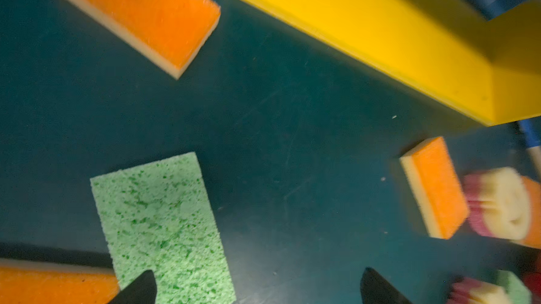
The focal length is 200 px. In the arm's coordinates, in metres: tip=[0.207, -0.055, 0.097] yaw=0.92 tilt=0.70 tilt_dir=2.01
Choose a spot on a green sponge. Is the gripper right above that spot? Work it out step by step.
Green sponge: at (161, 232)
Going straight down, the gripper lands at: (221, 245)
Offset right in the picture ≈ -0.043 m
Offset up in the picture ≈ 0.012 m
Picture right, in the arm's axes = (cos(yaw), sin(yaw)) = (cos(0.92), sin(0.92)) = (0.606, 0.796)
Picture up, in the arm's axes = (-sin(yaw), cos(yaw)) = (-0.796, 0.606)
Move = offset right * picture right + offset up * picture up = -0.043 * (0.606, 0.796) + 0.012 * (-0.796, 0.606) = (-0.036, -0.027) m
New position = tip + move = (0.207, -0.055) + (-0.036, -0.027) = (0.171, -0.082) m
Length of the move = sqrt((-0.036)^2 + (-0.027)^2) = 0.045 m
Lined up (within 0.02 m)? 0.045 >= 0.02, so no
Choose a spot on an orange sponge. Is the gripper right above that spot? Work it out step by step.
Orange sponge: at (427, 163)
Going straight down, the gripper lands at: (221, 245)
Offset right in the picture ≈ 0.270 m
Offset up in the picture ≈ 0.071 m
Picture right, in the arm's axes = (cos(yaw), sin(yaw)) = (cos(0.92), sin(0.92)) = (0.606, 0.796)
Picture up, in the arm's axes = (-sin(yaw), cos(yaw)) = (-0.796, 0.606)
Move = offset right * picture right + offset up * picture up = 0.270 * (0.606, 0.796) + 0.071 * (-0.796, 0.606) = (0.107, 0.258) m
New position = tip + move = (0.207, -0.055) + (0.107, 0.258) = (0.314, 0.203) m
Length of the move = sqrt(0.107^2 + 0.258^2) = 0.279 m
Lined up (within 0.02 m)? 0.279 >= 0.02, so no
